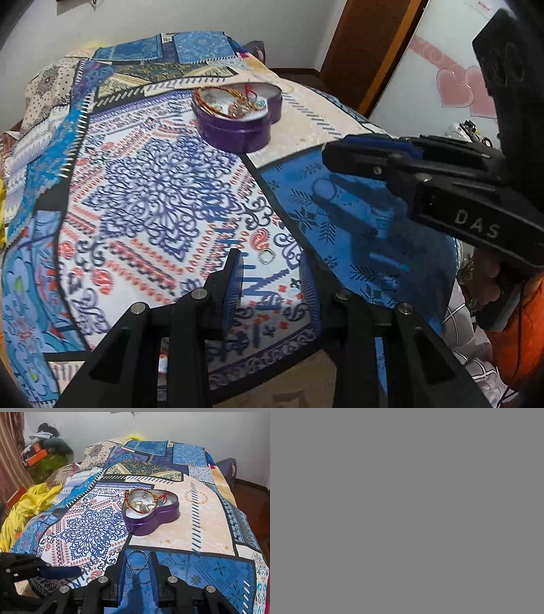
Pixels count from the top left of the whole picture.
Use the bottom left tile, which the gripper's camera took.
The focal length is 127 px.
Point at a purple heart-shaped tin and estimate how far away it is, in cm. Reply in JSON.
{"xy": [151, 520], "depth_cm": 19.0}
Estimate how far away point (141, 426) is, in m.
1.085
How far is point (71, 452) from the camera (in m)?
1.448
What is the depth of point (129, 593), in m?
0.136
